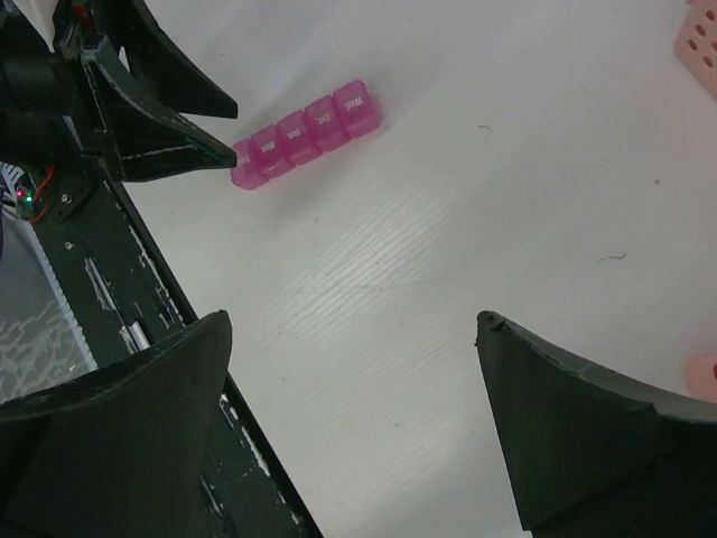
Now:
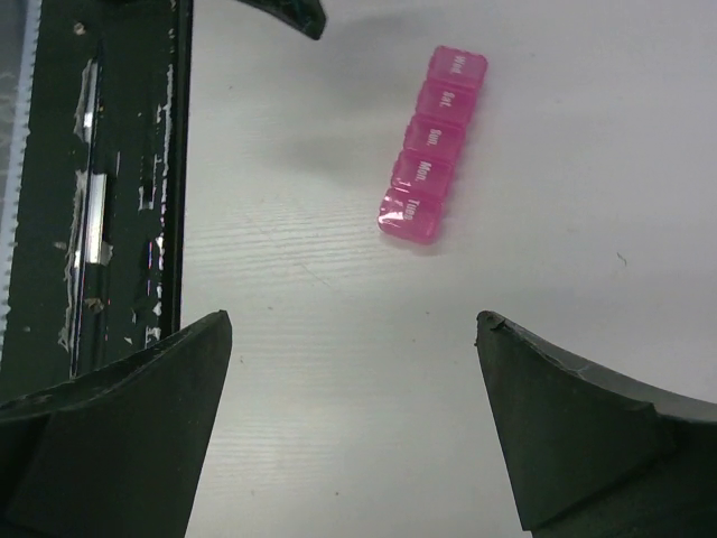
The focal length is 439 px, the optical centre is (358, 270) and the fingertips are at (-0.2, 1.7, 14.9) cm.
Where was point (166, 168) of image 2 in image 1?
[166, 291]
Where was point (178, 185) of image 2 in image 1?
[180, 296]
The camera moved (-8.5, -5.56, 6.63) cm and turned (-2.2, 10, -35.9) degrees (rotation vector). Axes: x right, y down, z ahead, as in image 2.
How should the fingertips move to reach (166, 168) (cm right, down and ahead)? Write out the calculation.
Match in image 1: (166, 291)
Lens distortion: small
Without the rotation = (166, 291) rotated by (2.2, -10, 35.9) degrees = (103, 123)
Disparity in x = 103 − 166 = -63 px
Pixels from centre = 103 − 358 = -255 px
Depth = (focal length × move right − pixels from centre × move ahead) / disparity = (439 × (-8.5) − (-255) × 6.63) / (-63) = (-3731.5 − (-1690.65)) / (-63) = -2040.85 / (-63) = 32.4 cm
Right of the camera = (x − centre x) × depth / focal length = (166 − 358) × 32.4 / 439 = -14.2 cm
Down from the camera = (y − centre y) × depth / focal length = (168 − 270) × 32.4 / 439 = -7.5 cm
Offset = (right, down, depth) − fingertips = (-14.2, -7.5, 32.4) − (-0.2, 1.7, 14.9) = (-14.0, -9.2, 17.5) cm
If I closed now, would that point be between the fingertips? no
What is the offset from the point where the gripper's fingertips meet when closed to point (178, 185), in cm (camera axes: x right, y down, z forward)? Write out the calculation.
Match in image 1: (180, 296)
Lens distortion: small
Without the rotation = (180, 296) rotated by (2.2, -10, 35.9) degrees = (114, 137)
Disparity in x = 114 − 178 = -64 px
Pixels from centre = 114 − 358 = -244 px
Depth = (focal length × move right − pixels from centre × move ahead) / disparity = (439 × (-8.5) − (-244) × 6.63) / (-64) = (-3731.5 − (-1617.72)) / (-64) = -2113.78 / (-64) = 33.0 cm
Right of the camera = (x − centre x) × depth / focal length = (178 − 358) × 33.0 / 439 = -13.5 cm
Down from the camera = (y − centre y) × depth / focal length = (185 − 270) × 33.0 / 439 = -6.4 cm
Offset = (right, down, depth) − fingertips = (-13.5, -6.4, 33.0) − (-0.2, 1.7, 14.9) = (-13.3, -8.1, 18.1) cm
If I closed now, would that point be between the fingertips? no
